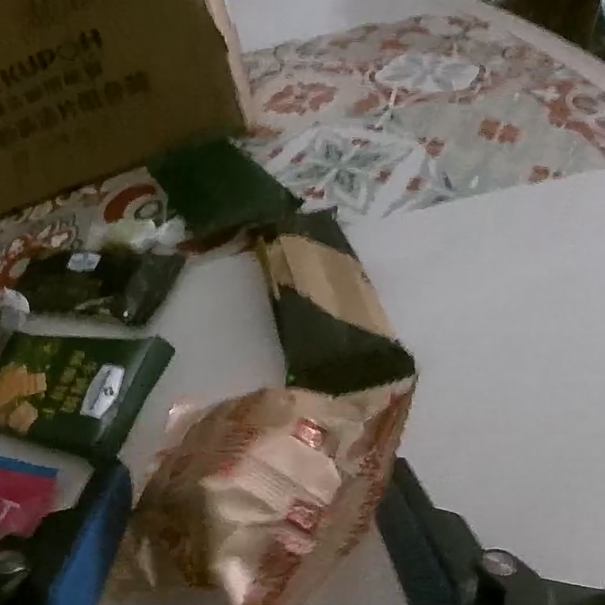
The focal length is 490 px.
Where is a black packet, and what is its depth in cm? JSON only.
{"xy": [339, 343], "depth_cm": 14.7}
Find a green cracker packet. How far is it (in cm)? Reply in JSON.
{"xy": [67, 394], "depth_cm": 16.3}
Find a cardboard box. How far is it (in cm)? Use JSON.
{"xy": [97, 54], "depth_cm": 22.2}
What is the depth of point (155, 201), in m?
0.26
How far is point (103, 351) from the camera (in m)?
0.17
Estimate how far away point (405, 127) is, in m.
0.24
